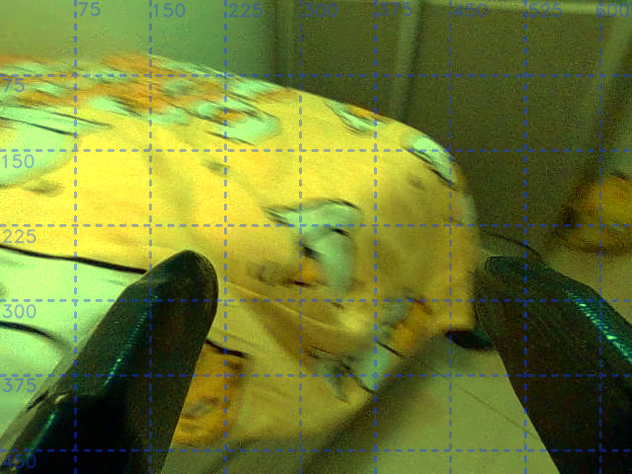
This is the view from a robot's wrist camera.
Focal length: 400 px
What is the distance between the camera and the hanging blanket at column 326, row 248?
About 54.2 centimeters from the camera.
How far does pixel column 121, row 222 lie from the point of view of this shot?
Depth: 40.2 centimeters.
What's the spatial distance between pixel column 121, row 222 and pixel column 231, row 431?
Estimated: 24.4 centimeters.
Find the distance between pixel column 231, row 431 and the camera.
Estimated at 42.6 centimeters.
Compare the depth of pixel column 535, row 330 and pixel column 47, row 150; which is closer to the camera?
Pixel column 535, row 330 is in front.
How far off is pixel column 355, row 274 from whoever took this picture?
Its depth is about 59.4 centimeters.
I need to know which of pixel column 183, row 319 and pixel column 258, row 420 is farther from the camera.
My answer is pixel column 258, row 420.
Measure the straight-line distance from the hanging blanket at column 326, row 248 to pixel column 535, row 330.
approx 46.6 centimeters
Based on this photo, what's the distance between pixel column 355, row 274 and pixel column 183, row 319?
Approximately 52.1 centimeters.
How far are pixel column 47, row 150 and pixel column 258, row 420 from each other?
Somewhere around 38.9 centimeters.
